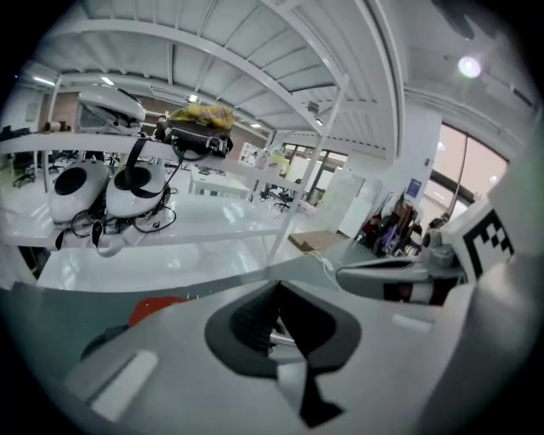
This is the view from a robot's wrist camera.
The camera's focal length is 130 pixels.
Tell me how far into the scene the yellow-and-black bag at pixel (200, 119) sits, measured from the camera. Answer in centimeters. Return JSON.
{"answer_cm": 38}
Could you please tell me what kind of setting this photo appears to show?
An indoor workshop or lab
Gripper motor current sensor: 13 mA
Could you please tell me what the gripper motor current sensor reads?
13 mA
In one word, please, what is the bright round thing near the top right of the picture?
Light
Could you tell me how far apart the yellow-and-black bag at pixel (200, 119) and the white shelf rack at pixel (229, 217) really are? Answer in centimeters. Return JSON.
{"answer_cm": 64}
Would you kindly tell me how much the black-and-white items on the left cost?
I'm sorry, but I can't tell their price from a photo.
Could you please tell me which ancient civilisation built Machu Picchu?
The Inca
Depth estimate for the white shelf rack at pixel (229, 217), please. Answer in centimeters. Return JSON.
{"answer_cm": 89}
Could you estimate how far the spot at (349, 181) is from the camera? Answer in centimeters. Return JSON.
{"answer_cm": 338}
